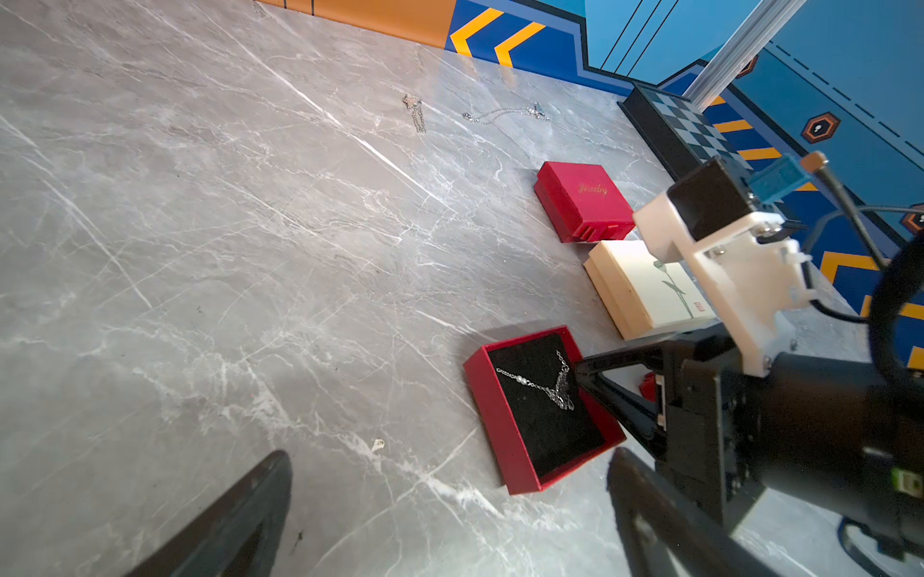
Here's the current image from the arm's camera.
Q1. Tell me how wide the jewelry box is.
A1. around 7.5cm

